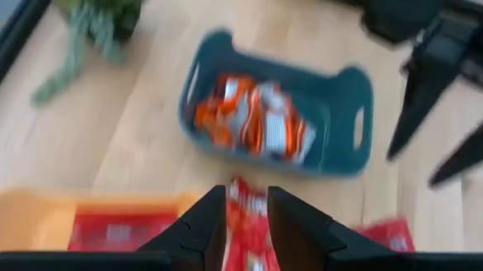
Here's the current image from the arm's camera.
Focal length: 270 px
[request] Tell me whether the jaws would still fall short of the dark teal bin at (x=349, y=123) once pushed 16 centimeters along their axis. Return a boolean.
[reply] True
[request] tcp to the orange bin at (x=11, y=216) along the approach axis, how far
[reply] ~11.0 centimeters
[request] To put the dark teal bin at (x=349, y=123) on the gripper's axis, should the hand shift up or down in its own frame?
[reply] Down
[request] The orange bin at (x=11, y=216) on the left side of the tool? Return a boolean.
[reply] True
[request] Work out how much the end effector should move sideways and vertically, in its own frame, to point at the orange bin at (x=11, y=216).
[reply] 20.9 centimeters left and 8.4 centimeters down
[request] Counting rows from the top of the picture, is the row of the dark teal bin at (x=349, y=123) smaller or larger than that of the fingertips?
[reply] Smaller
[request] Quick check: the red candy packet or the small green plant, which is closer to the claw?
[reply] The red candy packet
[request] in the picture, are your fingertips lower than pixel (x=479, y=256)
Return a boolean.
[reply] False
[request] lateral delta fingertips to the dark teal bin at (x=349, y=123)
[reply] 14.0 centimeters right
